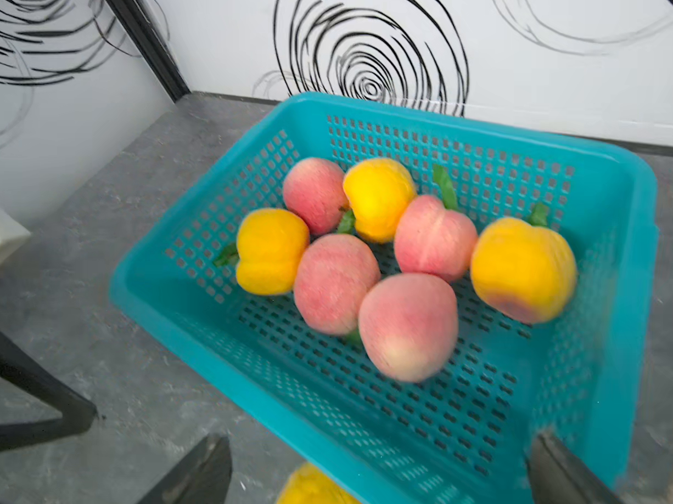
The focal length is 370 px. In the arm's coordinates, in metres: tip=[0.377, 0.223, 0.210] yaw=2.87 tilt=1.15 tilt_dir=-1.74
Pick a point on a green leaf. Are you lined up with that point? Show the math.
Green leaf: at (440, 173)
Spot straight below the gripper: (451, 482)
Offset right in the image ≈ 0.018 m (as if seen from straight overhead; perspective puts the point's pixel left of the landing spot)
Offset up in the image ≈ 0.193 m
Image right, in the arm's axes = (cos(yaw), sin(yaw)) = (cos(2.87), sin(2.87)) = (-0.963, 0.268)
Image up, in the arm's axes = (-sin(yaw), cos(yaw)) = (-0.268, -0.963)
Move = offset right · image right + offset up · image up = 0.018 · (-0.963, 0.268) + 0.193 · (-0.268, -0.963) = (-0.069, -0.181) m
Target = tip + move = (0.377, 0.223) + (-0.069, -0.181) = (0.308, 0.042) m
Distance to move = √((-0.069)² + (-0.181)²) = 0.194 m
Lined up (within 0.02 m)? 0.194 ≥ 0.02, so no
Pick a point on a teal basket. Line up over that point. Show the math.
Teal basket: at (425, 447)
Spot straight below the gripper: (451, 482)
Offset right in the image ≈ -0.016 m
Offset up in the image ≈ 0.020 m
Image right, in the arm's axes = (cos(yaw), sin(yaw)) = (cos(2.87), sin(2.87)) = (-0.963, 0.268)
Image up, in the arm's axes = (-sin(yaw), cos(yaw)) = (-0.268, -0.963)
Move = offset right · image right + offset up · image up = -0.016 · (-0.963, 0.268) + 0.020 · (-0.268, -0.963) = (0.010, -0.024) m
Target = tip + move = (0.377, 0.223) + (0.010, -0.024) = (0.387, 0.199) m
Distance to move = √(0.010² + (-0.024)²) = 0.026 m
Lined up to begin with (within 0.02 m)? 0.026 ≥ 0.02, so no
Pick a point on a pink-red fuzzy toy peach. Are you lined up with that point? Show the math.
Pink-red fuzzy toy peach: at (407, 317)
Spot straight below the gripper: (451, 482)
Offset right in the image ≈ -0.017 m
Offset up in the image ≈ 0.084 m
Image right, in the arm's axes = (cos(yaw), sin(yaw)) = (cos(2.87), sin(2.87)) = (-0.963, 0.268)
Image up, in the arm's axes = (-sin(yaw), cos(yaw)) = (-0.268, -0.963)
Move = offset right · image right + offset up · image up = -0.017 · (-0.963, 0.268) + 0.084 · (-0.268, -0.963) = (-0.006, -0.085) m
Target = tip + move = (0.377, 0.223) + (-0.006, -0.085) = (0.371, 0.138) m
Distance to move = √((-0.006)² + (-0.085)²) = 0.085 m
Lined up (within 0.02 m)? 0.085 ≥ 0.02, so no
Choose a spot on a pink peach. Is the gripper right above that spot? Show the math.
Pink peach: at (315, 198)
Spot straight below the gripper: (451, 482)
Offset right in the image ≈ -0.106 m
Offset up in the image ≈ 0.211 m
Image right, in the arm's axes = (cos(yaw), sin(yaw)) = (cos(2.87), sin(2.87)) = (-0.963, 0.268)
Image up, in the arm's axes = (-sin(yaw), cos(yaw)) = (-0.268, -0.963)
Move = offset right · image right + offset up · image up = -0.106 · (-0.963, 0.268) + 0.211 · (-0.268, -0.963) = (0.046, -0.232) m
Target = tip + move = (0.377, 0.223) + (0.046, -0.232) = (0.423, -0.009) m
Distance to move = √(0.046² + (-0.232)²) = 0.237 m
Lined up (within 0.02 m)? 0.237 ≥ 0.02, so no
